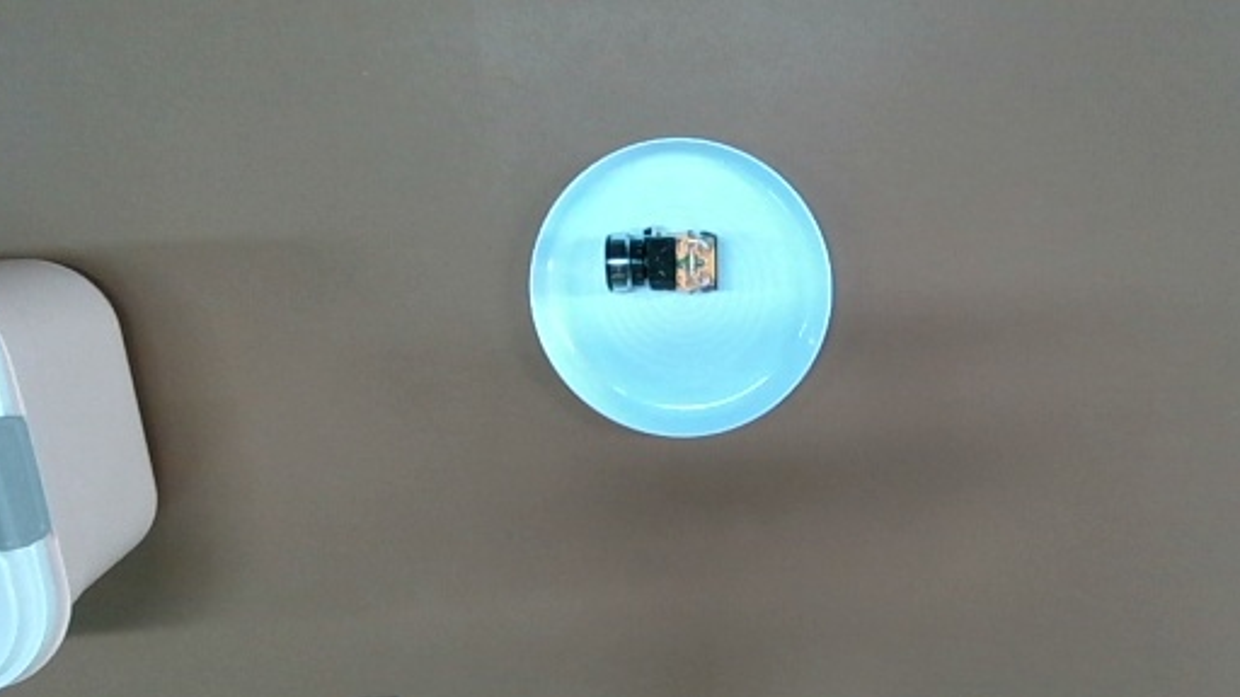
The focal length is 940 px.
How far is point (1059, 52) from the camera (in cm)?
56.1
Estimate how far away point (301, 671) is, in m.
0.655
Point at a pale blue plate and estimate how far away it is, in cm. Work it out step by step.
Pixel: (693, 373)
Endpoints: (529, 287), (831, 287)
Apparent size = 831 − 529 = 302 px
Physical size ≈ 18.6 cm
Distance = focal length × physical size / apparent size = 940 × 18.6 / 302 = 57.9 cm
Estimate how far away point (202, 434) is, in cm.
61.0
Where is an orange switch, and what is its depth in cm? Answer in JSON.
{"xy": [664, 260], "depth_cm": 56.0}
